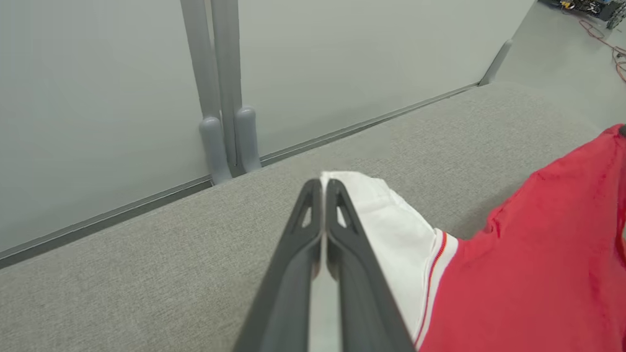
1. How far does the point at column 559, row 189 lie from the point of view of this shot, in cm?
It's roughly 32.9 centimetres from the lens.
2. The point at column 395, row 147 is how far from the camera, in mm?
Close to 398 millimetres.
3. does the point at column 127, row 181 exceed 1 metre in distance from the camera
no
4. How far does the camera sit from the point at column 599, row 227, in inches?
It's about 12.5 inches away.
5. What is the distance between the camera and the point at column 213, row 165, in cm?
Somewhere near 63.4 centimetres.
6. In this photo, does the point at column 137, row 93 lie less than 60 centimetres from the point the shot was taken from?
yes
